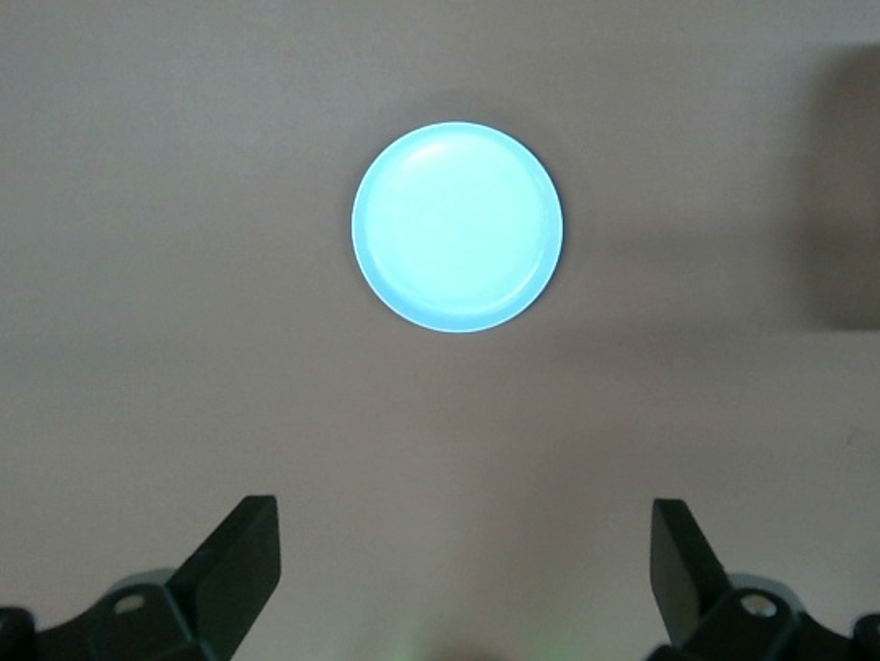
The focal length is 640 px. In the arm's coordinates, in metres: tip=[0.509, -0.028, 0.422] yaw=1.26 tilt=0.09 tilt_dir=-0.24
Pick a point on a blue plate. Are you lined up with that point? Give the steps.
Blue plate: at (457, 206)
Where the gripper would land: (490, 281)
Gap right in the image ≈ -0.027 m
Gap up in the image ≈ 0.069 m
Image right, in the arm's axes = (cos(yaw), sin(yaw)) = (cos(1.26), sin(1.26)) = (0.306, 0.952)
Image up, in the arm's axes = (-sin(yaw), cos(yaw)) = (-0.952, 0.306)
Move = gap right × image right + gap up × image up = -0.027 × (0.306, 0.952) + 0.069 × (-0.952, 0.306) = (-0.074, -0.005) m
Target = tip + move = (0.509, -0.028) + (-0.074, -0.005) = (0.435, -0.033) m
Distance to move = √((-0.074)² + (-0.005)²) = 0.074 m
Lined up (within 0.02 m)? 0.074 ≥ 0.02, so no
